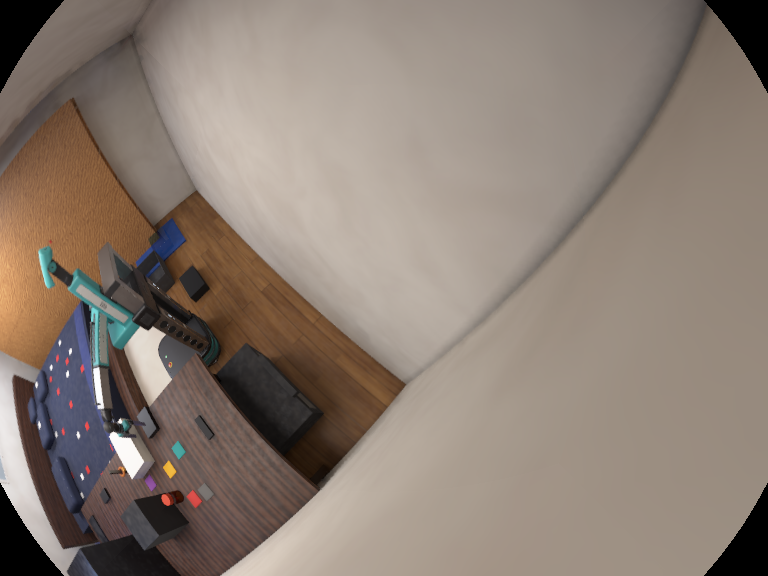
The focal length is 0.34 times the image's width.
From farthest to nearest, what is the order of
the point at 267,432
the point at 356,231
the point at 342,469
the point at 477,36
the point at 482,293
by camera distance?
the point at 267,432 > the point at 342,469 > the point at 356,231 > the point at 482,293 > the point at 477,36

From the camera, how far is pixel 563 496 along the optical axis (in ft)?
0.223

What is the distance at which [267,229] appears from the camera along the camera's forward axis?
1582 millimetres

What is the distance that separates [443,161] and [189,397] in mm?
1729

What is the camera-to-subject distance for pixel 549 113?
24.6 cm

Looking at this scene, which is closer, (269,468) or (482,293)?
(482,293)

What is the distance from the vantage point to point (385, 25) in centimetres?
27.2

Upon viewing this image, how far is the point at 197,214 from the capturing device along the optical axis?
277.5cm

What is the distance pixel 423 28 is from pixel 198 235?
132.12 inches

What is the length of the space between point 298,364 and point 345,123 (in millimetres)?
1949

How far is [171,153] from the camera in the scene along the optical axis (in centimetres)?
229.4

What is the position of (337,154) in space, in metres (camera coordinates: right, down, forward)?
(-0.122, -0.350, 0.611)

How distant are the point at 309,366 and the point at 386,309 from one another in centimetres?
123.8

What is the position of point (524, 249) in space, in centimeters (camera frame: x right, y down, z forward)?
(27.1, -7.4, 44.7)

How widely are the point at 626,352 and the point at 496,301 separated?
21.20 inches

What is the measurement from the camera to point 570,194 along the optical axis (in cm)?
30.8

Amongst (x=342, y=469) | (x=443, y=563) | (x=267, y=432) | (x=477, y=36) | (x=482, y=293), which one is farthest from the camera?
(x=267, y=432)

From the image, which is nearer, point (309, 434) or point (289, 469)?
point (289, 469)

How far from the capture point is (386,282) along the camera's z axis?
0.953 m

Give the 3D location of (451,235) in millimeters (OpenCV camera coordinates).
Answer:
(152, -118, 563)

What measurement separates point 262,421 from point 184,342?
2.774 ft

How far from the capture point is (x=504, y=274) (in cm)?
53.0

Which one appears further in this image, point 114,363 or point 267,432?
point 114,363
